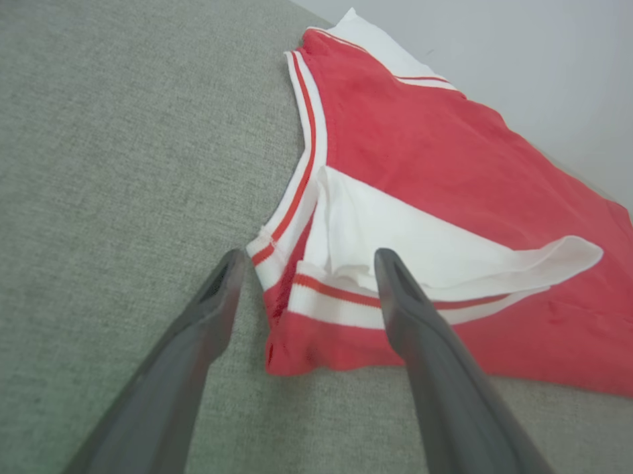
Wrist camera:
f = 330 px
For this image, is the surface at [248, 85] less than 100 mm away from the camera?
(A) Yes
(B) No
B
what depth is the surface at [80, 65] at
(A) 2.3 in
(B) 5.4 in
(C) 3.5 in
B
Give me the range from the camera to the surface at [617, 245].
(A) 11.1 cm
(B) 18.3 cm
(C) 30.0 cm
C
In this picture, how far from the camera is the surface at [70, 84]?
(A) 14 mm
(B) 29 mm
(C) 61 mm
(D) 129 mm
D
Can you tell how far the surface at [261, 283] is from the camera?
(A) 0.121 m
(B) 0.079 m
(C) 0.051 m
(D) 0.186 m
A
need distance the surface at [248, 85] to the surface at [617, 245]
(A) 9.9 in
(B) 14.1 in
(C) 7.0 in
B
